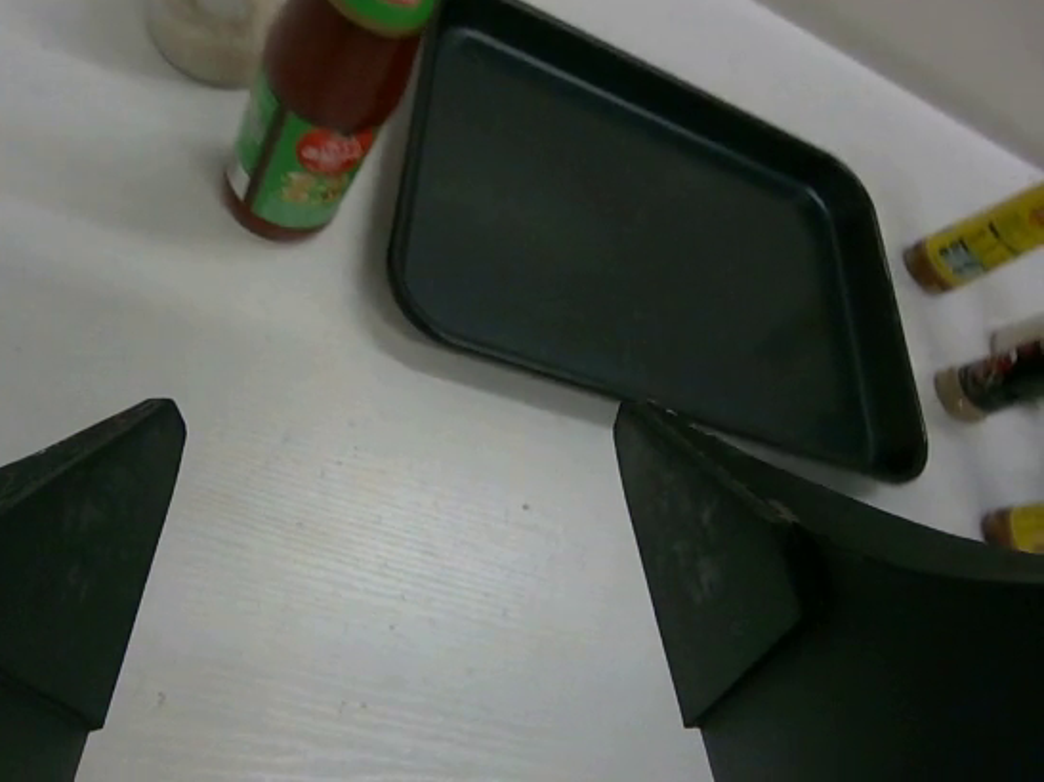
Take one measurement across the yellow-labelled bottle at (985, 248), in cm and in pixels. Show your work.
True size: about 3.8 cm
Opposite edges: (971, 218), (995, 268)
Apparent size = sqrt((995 - 971)^2 + (268 - 218)^2) = 55 px
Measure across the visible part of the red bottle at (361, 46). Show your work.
True size: about 4.7 cm
Opposite edges: (278, 15), (411, 65)
Apparent size = sqrt((411 - 278)^2 + (65 - 15)^2) = 142 px
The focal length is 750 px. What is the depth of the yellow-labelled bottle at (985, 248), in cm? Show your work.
Depth = focal length * true size / apparent size = 750 * 3.8 / 55 = 51.8 cm
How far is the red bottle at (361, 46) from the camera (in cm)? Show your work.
Depth = focal length * true size / apparent size = 750 * 4.7 / 142 = 24.8 cm
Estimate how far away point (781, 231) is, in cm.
49.6
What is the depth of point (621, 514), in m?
0.351
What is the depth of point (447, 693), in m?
0.284
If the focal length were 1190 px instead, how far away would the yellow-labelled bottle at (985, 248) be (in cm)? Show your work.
Depth = focal length * true size / apparent size = 1190 * 3.8 / 55 = 82.2 cm
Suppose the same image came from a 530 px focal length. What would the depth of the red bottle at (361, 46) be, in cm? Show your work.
Depth = focal length * true size / apparent size = 530 * 4.7 / 142 = 17.5 cm
